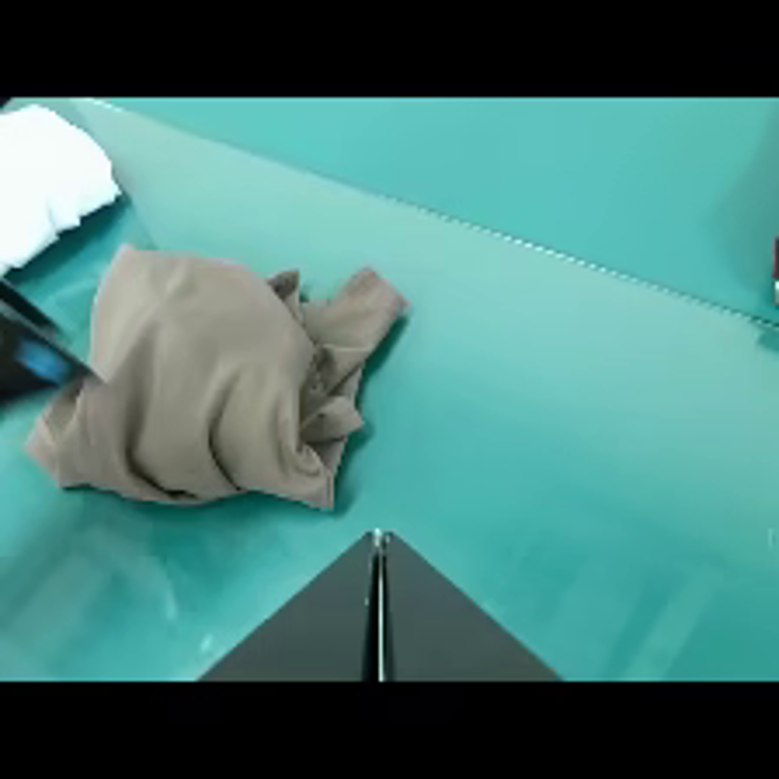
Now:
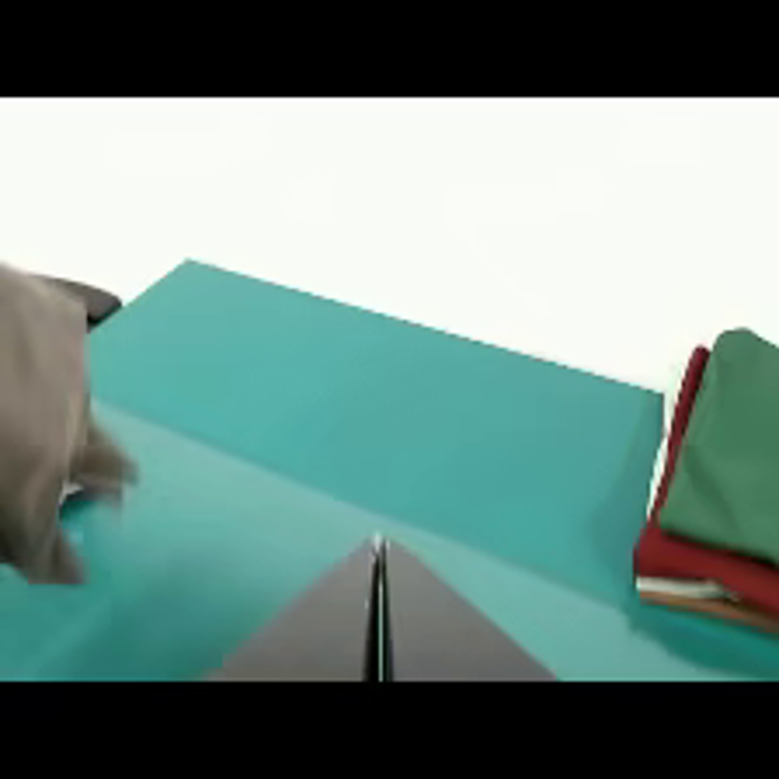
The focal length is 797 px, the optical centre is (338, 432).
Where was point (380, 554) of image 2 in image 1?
on the gripper
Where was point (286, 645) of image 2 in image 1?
on the gripper
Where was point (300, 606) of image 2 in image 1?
on the gripper
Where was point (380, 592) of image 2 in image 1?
on the gripper
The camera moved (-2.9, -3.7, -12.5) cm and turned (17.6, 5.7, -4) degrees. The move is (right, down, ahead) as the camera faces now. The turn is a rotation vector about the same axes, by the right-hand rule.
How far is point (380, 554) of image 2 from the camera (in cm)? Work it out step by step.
Match in image 1: it moves with the camera, so can't triangulate
Depth ~ 15.7 cm
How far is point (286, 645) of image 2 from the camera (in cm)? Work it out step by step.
Match in image 1: it moves with the camera, so can't triangulate
Depth ~ 11.4 cm
